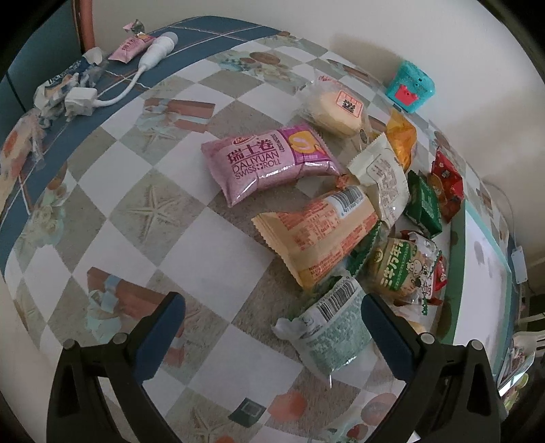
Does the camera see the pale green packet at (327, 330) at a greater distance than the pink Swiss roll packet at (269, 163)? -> No
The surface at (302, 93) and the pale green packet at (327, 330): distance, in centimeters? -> 21.4 centimetres
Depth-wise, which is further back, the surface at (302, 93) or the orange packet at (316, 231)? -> The surface at (302, 93)
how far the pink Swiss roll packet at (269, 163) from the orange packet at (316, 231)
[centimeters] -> 5.7 centimetres
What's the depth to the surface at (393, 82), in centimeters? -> 26.8 centimetres
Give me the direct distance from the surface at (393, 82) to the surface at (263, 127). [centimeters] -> 30.7 centimetres
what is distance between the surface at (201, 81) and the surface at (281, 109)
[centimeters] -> 11.4 centimetres
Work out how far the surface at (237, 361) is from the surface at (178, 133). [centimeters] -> 20.7 centimetres
